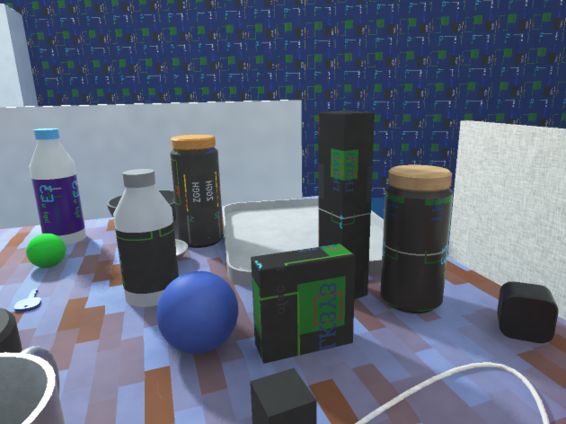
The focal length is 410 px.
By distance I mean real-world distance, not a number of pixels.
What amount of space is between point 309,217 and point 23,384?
1.673ft

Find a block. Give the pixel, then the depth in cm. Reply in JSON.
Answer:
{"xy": [283, 418], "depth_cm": 23.1}

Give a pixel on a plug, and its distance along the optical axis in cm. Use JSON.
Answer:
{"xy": [526, 312], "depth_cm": 33.8}

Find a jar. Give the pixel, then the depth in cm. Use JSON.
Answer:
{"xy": [197, 189], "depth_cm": 54.5}

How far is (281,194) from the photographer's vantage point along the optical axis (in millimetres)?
1038

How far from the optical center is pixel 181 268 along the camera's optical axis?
0.510m

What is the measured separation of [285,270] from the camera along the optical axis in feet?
1.020

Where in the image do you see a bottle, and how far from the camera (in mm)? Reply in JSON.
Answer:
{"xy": [145, 239], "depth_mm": 400}

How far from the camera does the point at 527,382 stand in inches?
11.57

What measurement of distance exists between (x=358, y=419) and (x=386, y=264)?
160 millimetres

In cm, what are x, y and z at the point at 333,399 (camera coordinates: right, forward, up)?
(3.6, 28.9, -13.2)

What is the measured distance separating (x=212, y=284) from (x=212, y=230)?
24.7cm

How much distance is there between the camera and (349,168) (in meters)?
0.378

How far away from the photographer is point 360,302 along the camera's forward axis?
41.7 cm

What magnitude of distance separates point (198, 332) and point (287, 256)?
8.9 centimetres

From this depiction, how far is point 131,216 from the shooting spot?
0.394 metres

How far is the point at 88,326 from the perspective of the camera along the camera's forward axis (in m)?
0.388

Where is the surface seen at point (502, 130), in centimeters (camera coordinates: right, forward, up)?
(44.3, 80.7, 16.4)
